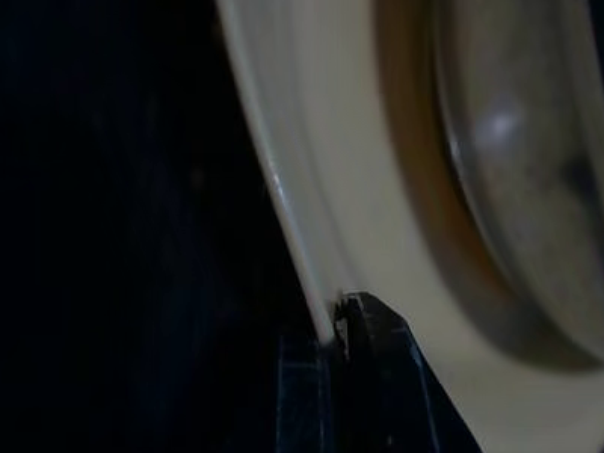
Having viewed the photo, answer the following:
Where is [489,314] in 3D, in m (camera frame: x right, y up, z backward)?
(0.050, -0.024, -0.165)

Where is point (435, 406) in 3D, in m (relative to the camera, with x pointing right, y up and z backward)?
(0.017, -0.022, -0.076)

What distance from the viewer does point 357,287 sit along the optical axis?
0.427ft

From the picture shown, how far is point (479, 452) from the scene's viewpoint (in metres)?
0.072

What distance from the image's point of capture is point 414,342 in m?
0.087

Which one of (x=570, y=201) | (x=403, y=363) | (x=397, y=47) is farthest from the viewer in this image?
(x=397, y=47)

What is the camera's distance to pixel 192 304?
0.099 m

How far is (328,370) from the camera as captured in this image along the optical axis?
0.084 metres

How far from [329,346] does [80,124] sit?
5.0 cm

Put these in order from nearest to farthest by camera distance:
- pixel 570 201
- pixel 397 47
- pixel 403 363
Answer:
1. pixel 403 363
2. pixel 570 201
3. pixel 397 47

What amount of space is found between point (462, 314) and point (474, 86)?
60mm

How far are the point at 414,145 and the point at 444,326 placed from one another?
4.6 cm

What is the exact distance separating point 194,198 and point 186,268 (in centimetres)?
1.2

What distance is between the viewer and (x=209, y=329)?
10.0 cm

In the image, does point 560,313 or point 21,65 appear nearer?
point 21,65

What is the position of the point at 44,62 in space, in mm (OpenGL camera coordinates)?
(-38, 24, -90)

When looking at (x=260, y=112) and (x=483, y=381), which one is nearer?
(x=260, y=112)

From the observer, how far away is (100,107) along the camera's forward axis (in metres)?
0.094

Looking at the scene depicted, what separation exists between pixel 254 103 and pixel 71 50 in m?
0.028

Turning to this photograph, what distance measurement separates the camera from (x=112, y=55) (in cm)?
9.7

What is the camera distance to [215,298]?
4.00 inches

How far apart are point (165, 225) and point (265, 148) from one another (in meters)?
0.020
